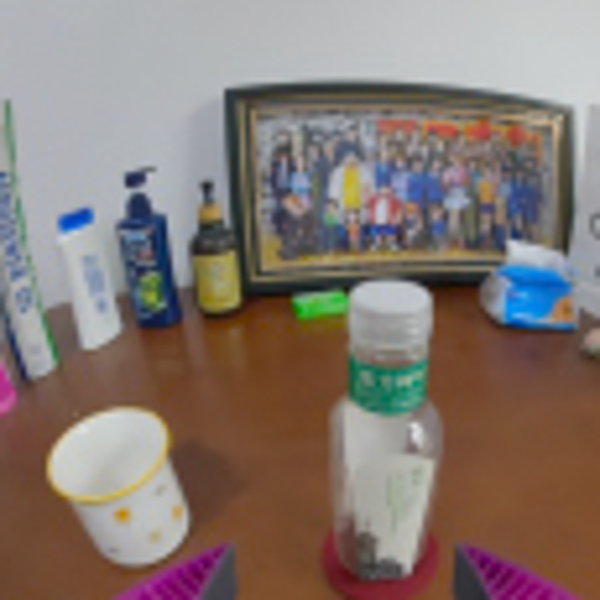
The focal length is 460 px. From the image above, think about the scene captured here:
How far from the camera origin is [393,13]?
667 mm

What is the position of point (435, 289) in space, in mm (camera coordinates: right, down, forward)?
(226, -22, 746)

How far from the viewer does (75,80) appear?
0.67 m

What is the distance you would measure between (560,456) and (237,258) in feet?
1.65

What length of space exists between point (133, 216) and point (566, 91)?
2.681ft

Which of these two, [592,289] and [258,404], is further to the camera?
[592,289]

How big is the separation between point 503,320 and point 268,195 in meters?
0.41

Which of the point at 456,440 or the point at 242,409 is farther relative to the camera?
the point at 242,409

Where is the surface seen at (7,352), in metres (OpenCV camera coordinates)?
(-0.503, 0.064, 0.658)

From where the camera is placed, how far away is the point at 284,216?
0.73 meters

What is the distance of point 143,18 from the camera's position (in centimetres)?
63.7

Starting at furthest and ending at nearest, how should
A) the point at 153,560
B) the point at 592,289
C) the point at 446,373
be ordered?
the point at 592,289, the point at 446,373, the point at 153,560

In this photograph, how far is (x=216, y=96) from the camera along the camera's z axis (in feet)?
2.34

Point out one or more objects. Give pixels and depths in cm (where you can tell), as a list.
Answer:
- cup (117, 482)
- bottle (383, 446): 22.0 cm

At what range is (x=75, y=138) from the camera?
0.71m

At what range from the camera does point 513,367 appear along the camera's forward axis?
20.34 inches

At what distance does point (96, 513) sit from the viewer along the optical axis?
25.8 cm

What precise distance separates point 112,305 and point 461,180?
593mm
